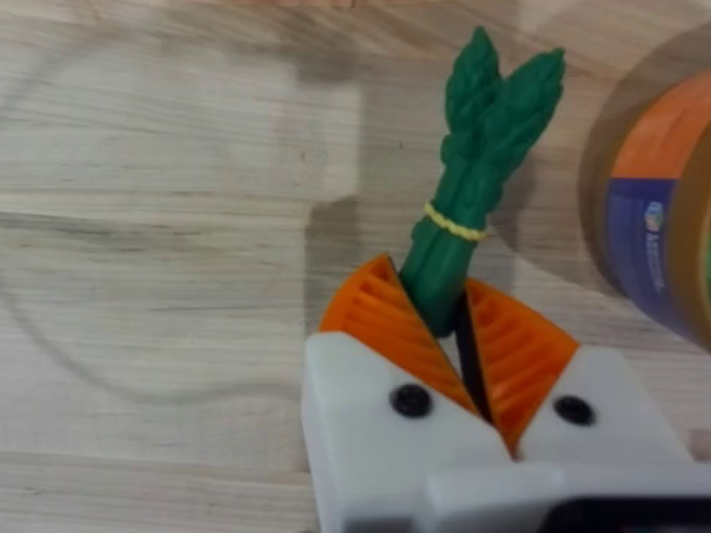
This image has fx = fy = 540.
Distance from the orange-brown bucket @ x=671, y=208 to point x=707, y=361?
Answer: around 5.9 inches
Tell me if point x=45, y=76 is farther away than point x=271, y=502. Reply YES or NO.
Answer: NO
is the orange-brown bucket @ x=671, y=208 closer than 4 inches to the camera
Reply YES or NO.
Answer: NO
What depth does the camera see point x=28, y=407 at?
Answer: around 11.1 inches
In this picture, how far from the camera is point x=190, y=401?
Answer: around 11.4 inches
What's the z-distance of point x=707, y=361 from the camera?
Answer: around 12.3 inches
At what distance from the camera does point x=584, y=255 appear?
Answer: around 11.4 inches
